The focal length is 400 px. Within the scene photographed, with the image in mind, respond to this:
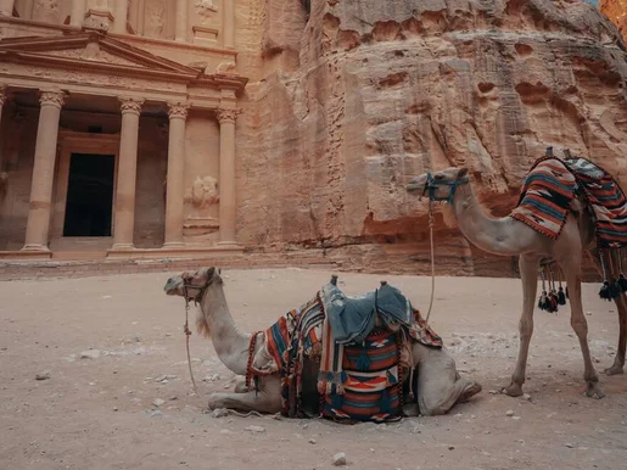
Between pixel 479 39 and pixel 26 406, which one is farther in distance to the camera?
pixel 479 39

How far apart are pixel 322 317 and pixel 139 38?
21.9 metres

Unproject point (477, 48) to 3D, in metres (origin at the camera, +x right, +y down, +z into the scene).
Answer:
(5.85, -6.67, 14.40)

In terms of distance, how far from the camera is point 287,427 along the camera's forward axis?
8.79 ft

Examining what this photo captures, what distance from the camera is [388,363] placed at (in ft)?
9.30

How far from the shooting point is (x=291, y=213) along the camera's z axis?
16.9 meters

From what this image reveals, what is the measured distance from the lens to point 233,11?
22.3m

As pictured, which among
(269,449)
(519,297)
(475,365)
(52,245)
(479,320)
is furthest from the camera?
(52,245)

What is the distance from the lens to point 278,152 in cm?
1801

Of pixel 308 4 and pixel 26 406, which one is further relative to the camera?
pixel 308 4

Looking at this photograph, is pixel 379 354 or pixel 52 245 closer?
pixel 379 354

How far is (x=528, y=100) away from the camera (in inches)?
574

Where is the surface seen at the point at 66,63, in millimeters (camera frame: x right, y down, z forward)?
(-10883, -7532, 17250)

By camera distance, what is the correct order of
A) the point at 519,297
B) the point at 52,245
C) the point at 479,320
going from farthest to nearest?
the point at 52,245, the point at 519,297, the point at 479,320

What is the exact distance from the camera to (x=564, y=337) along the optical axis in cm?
530

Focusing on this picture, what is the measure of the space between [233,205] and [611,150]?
1530 centimetres

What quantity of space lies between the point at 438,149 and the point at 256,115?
1069 centimetres

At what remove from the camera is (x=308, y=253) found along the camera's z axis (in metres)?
15.3

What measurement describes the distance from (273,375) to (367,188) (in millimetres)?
11073

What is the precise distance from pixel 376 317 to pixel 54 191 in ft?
70.5

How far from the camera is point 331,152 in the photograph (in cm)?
1521

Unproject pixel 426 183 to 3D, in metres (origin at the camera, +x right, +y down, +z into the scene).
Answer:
(0.94, -0.43, 3.33)

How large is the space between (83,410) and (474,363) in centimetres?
362
